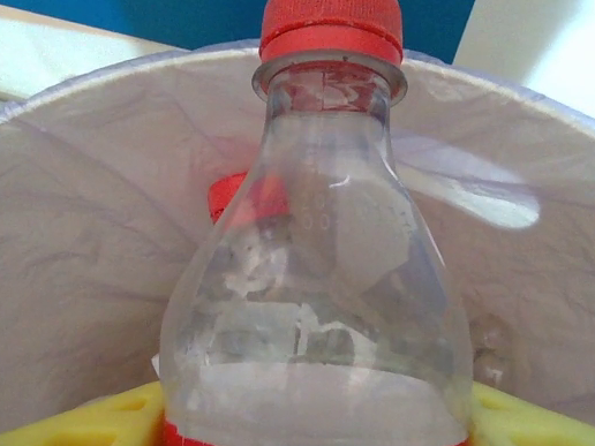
> Which is nearer in depth, the surface at [407, 342] or the surface at [483, 375]?
(1) the surface at [483, 375] (2) the surface at [407, 342]
(2)
> Camera distance of the surface at [25, 45]?
(1) 22 cm (2) 45 cm (3) 91 cm (4) 11 cm
(2)
> i need the depth for the surface at [524, 190]
(1) 15 cm (2) 25 cm
(1)
